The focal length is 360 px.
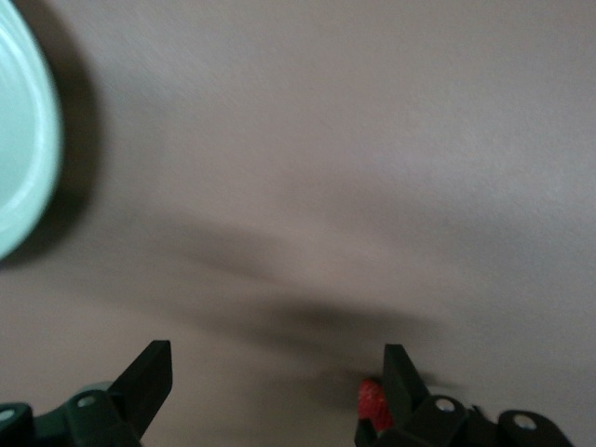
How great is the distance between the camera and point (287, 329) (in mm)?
255

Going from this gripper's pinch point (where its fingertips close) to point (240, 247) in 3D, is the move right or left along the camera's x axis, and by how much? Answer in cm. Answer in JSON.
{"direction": "left", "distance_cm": 3.0}

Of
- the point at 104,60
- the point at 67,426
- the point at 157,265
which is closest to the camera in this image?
the point at 67,426

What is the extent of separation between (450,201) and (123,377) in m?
0.20

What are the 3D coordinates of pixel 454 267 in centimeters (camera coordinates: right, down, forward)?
(10.4, 2.7, 24.3)

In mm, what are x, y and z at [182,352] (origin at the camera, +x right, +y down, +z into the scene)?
(-85, 90, 260)

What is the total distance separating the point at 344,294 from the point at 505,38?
0.18 m

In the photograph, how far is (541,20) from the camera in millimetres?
205

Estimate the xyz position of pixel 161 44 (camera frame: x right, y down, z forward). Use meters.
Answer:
(-0.081, -0.106, 0.208)

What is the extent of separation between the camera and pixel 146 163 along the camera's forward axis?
225 mm

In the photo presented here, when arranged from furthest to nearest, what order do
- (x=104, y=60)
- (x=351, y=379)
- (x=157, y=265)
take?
(x=351, y=379)
(x=157, y=265)
(x=104, y=60)

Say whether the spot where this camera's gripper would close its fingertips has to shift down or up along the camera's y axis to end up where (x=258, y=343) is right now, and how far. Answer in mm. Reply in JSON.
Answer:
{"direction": "down", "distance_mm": 20}

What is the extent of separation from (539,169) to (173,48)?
23.6 centimetres

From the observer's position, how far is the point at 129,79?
21.2 centimetres

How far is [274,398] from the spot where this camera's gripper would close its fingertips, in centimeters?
12.5

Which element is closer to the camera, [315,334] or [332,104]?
[332,104]

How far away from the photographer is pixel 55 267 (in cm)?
24.3

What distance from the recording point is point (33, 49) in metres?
0.18

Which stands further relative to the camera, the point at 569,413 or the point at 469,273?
the point at 569,413

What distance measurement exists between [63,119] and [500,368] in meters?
0.34

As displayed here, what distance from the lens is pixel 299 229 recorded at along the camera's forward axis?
0.24m

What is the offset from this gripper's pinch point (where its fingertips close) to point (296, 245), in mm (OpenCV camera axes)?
(7, -50, 75)

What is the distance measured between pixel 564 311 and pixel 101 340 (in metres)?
0.33

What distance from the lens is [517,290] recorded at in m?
0.25

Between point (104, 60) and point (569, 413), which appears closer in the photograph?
point (104, 60)

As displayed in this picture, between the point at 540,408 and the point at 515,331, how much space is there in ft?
0.23

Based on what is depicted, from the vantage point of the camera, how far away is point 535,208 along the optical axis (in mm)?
232
